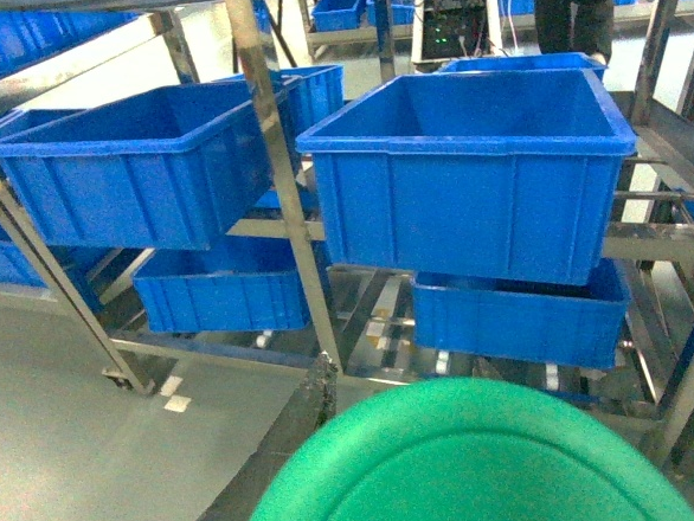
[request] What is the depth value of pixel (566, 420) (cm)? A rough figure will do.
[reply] about 8 centimeters
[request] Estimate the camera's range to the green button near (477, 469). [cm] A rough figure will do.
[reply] about 8 centimeters
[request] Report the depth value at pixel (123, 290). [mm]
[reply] about 1324 millimeters
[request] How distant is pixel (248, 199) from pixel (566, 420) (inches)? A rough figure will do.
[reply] about 31 inches
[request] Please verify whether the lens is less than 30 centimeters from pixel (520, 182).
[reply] no
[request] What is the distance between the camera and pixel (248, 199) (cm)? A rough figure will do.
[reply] about 82 centimeters
